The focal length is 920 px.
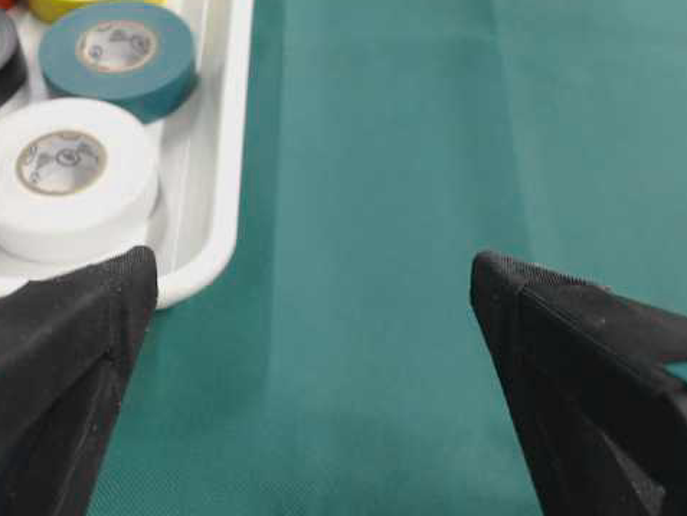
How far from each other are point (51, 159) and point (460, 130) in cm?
18.5

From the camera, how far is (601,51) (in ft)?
1.54

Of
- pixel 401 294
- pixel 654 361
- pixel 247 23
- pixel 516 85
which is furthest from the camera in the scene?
pixel 516 85

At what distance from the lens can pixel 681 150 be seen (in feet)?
1.40

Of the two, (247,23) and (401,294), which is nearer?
(401,294)

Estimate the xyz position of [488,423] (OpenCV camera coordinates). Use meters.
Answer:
(0.052, 0.059, 0.334)

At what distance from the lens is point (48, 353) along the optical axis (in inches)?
4.61

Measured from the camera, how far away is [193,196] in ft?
1.26

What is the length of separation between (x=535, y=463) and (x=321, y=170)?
0.921ft

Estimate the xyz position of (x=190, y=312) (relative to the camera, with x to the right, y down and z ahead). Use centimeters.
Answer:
(-5.9, 2.1, 35.4)

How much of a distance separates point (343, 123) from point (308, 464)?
0.17 metres

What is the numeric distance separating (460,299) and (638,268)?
7.7 centimetres

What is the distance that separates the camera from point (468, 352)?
35.2cm

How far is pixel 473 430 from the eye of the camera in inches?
13.05

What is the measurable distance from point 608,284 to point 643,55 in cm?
15.2

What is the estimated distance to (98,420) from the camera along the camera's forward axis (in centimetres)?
13.9

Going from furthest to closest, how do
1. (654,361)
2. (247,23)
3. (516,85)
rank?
(516,85) → (247,23) → (654,361)

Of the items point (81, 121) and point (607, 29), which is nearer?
point (81, 121)

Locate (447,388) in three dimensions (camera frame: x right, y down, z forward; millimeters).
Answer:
(38, 48, 341)

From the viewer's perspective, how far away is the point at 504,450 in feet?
1.07

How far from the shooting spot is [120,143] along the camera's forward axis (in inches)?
15.09

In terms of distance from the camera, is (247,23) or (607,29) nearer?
(247,23)

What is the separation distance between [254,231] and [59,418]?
24.8 cm
